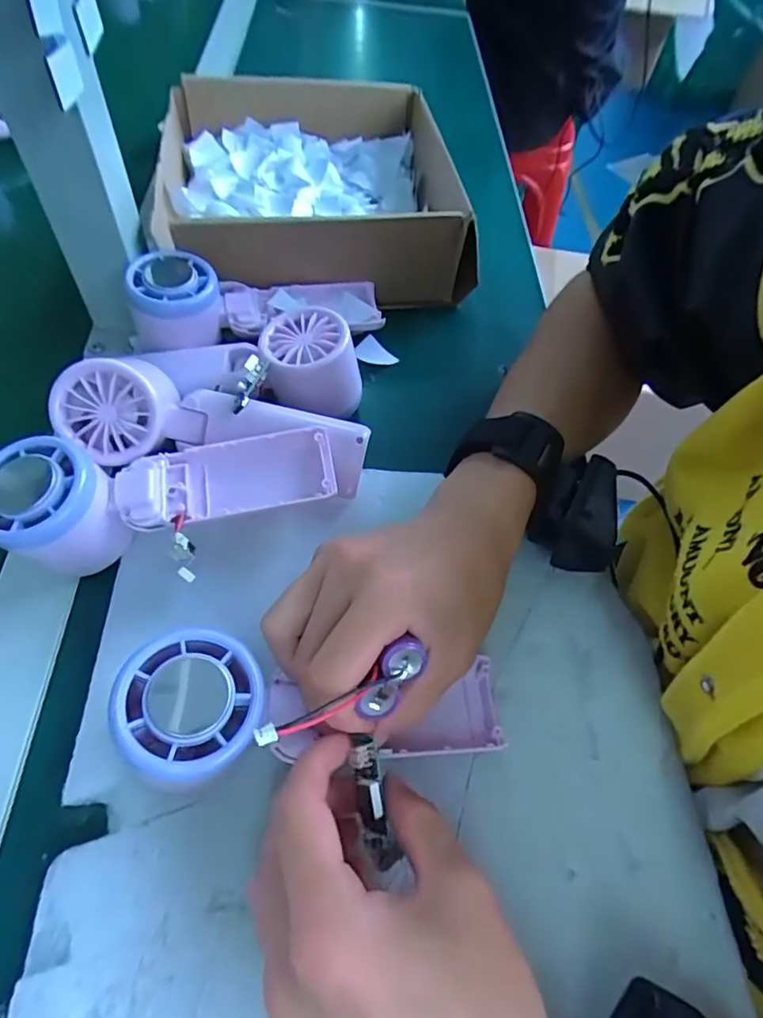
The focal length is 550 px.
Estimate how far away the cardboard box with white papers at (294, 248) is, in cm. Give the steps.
Edges: (149, 218), (475, 218)
True size ≈ 26.3 cm
Size in the image = 475 - 149 = 326 px
Depth = focal length · true size / size in the image = 550 · 26.3 / 326 = 44.4 cm
